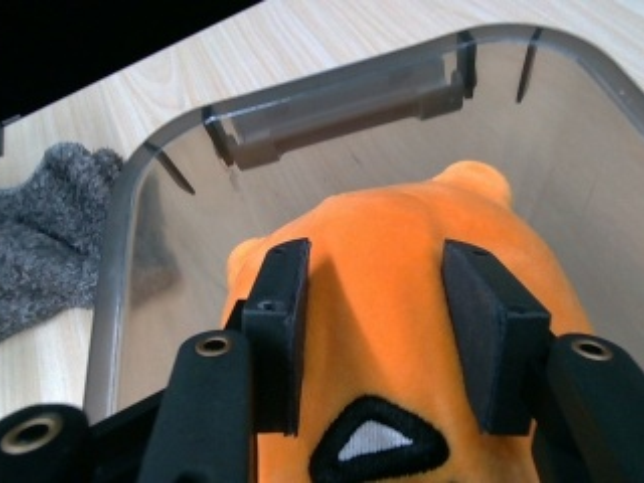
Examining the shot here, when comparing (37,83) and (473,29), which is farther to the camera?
(37,83)

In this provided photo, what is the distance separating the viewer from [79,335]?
0.274 metres

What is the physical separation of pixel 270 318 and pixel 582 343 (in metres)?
0.049

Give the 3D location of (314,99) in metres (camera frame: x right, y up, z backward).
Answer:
(-0.002, 0.052, -0.160)

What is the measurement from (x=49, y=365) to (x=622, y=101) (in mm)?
313

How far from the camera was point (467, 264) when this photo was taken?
0.085 meters

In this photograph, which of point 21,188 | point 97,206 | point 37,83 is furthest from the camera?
point 37,83

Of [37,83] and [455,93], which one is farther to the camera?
[37,83]

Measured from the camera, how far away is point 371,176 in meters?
0.289

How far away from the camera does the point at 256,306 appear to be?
0.073 meters

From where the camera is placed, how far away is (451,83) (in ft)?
0.525

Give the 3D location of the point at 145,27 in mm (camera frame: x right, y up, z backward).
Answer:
(-240, 292, -598)

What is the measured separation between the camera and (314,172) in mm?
301

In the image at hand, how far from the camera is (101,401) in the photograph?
0.103 meters

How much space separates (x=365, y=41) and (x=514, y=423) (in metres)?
0.348

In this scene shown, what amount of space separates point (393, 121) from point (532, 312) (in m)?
0.117

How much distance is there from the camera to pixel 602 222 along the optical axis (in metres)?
0.144
